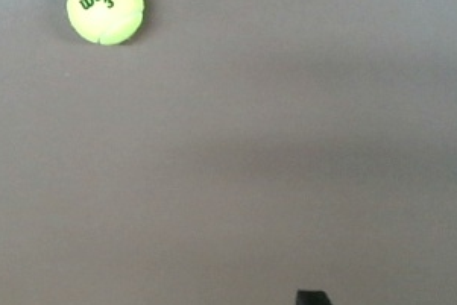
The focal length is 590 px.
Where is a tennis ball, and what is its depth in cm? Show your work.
Location: (105, 2)
Opposite edges: (67, 6), (143, 6)
Apparent size = 143 - 67 = 76 px
Actual size: about 6.6 cm
Distance from the camera = focal length * actual size / apparent size = 590 * 6.6 / 76 = 51.2 cm
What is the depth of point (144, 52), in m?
0.572
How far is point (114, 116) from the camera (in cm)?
58.3
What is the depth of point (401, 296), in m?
0.609
